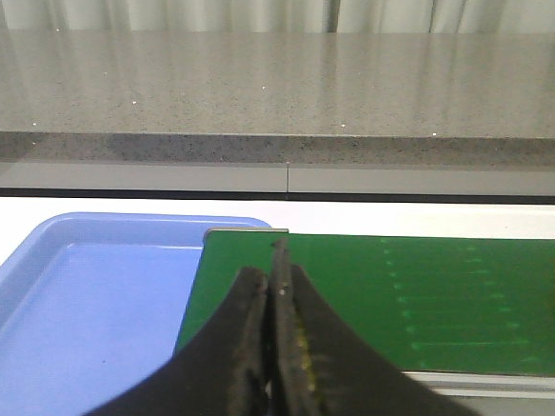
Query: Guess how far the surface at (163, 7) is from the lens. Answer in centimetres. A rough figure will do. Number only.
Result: 106
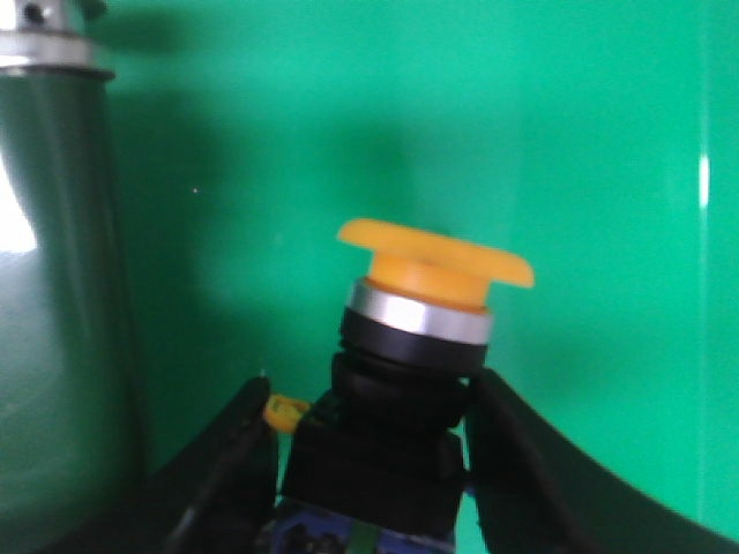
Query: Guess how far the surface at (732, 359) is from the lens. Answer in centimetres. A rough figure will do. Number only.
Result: 22
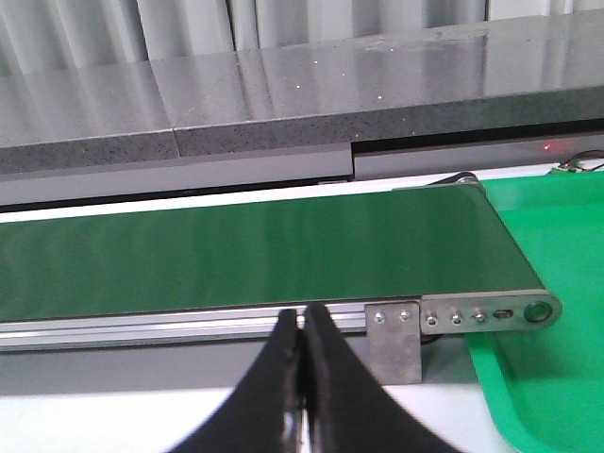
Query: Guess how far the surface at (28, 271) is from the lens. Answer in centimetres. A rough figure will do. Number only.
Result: 37
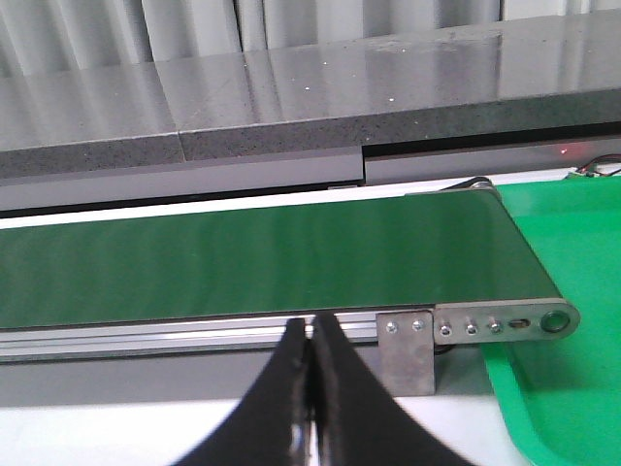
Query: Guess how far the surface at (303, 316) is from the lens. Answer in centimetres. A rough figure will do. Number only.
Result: 29
